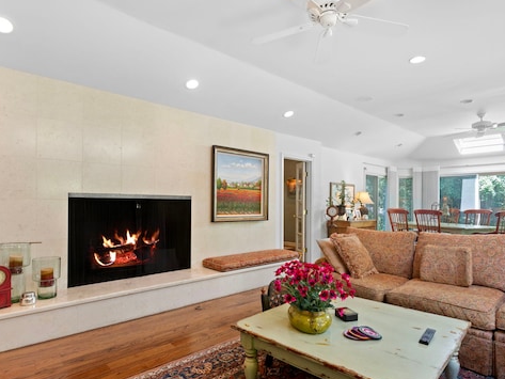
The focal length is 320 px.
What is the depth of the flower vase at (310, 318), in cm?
188.2
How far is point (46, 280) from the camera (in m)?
2.949
